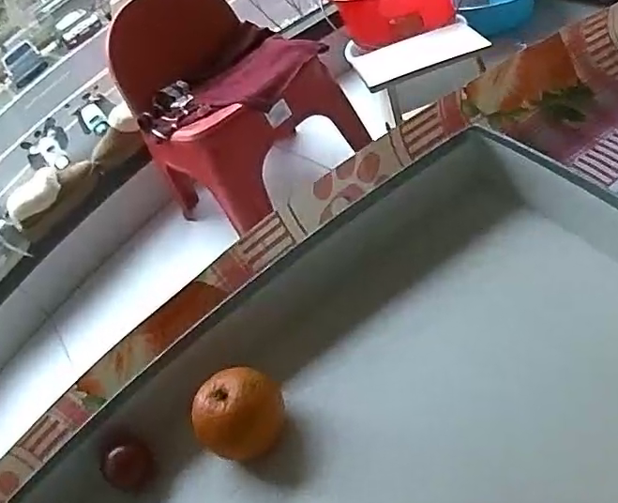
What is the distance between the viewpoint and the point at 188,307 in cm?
27.4

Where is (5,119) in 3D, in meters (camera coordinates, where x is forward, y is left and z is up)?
(1.707, 1.012, 0.488)

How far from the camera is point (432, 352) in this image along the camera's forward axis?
0.760 feet

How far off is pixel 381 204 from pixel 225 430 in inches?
4.90

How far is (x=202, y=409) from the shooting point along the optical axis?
0.22 m

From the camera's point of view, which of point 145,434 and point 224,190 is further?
point 224,190

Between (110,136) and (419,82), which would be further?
(110,136)

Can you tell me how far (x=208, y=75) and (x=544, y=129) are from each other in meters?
1.07

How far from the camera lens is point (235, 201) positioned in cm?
114.9

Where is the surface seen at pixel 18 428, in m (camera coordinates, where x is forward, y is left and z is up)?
(1.253, 0.735, -0.384)

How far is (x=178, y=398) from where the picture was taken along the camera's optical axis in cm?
25.6

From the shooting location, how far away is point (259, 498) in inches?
8.47

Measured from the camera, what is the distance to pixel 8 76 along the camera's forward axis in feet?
6.08

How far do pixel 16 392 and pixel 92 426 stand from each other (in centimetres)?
131.8

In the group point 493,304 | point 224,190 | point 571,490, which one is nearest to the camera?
point 571,490

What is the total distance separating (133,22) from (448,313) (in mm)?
1169

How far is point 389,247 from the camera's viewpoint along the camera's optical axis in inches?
10.94

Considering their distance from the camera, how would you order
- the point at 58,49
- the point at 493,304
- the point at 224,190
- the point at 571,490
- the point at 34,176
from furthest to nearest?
the point at 58,49
the point at 34,176
the point at 224,190
the point at 493,304
the point at 571,490

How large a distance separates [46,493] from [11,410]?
127.6 cm

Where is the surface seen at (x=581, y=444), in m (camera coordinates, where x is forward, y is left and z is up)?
(0.179, -0.096, -0.066)

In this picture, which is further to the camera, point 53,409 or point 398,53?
point 398,53

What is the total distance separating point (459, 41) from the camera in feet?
4.06

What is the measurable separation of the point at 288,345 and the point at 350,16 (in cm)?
132.6
